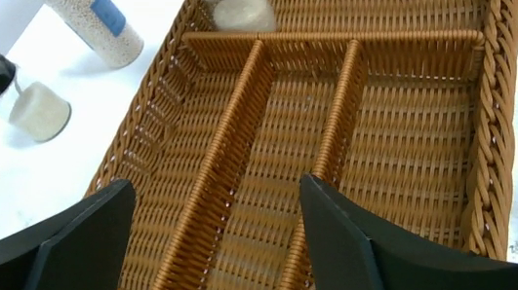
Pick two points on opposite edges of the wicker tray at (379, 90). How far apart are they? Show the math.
Real size ≈ 29.5 cm
Edges: (113, 141), (512, 141)
Size in the image = 512 − 113 = 399 px
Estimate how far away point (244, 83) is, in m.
0.321
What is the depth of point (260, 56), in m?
0.340
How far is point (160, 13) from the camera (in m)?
0.528
